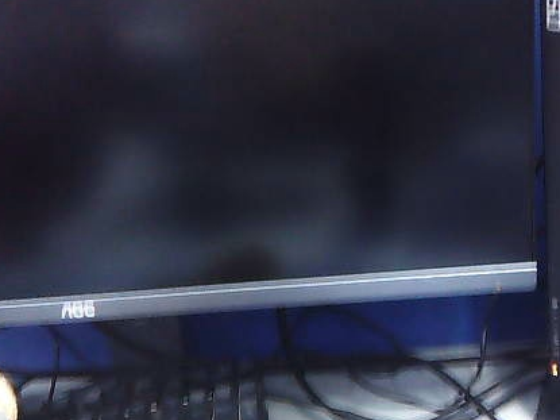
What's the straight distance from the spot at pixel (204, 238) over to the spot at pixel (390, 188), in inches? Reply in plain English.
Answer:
The spot at pixel (390, 188) lies at a distance from the spot at pixel (204, 238) of about 5.1 in.
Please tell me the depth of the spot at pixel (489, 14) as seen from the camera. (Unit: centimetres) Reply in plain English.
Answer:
The spot at pixel (489, 14) is at a depth of 36.4 cm.
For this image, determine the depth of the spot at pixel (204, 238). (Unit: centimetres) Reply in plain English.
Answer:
Relative to the camera, the spot at pixel (204, 238) sits at a depth of 41.9 cm.
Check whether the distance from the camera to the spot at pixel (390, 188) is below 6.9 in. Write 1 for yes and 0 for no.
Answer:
0
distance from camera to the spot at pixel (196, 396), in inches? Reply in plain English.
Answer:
The distance between the lens and the spot at pixel (196, 396) is 18.8 in.
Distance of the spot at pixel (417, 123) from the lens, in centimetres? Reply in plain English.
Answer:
Measured from the camera, the spot at pixel (417, 123) is 38.4 cm away.
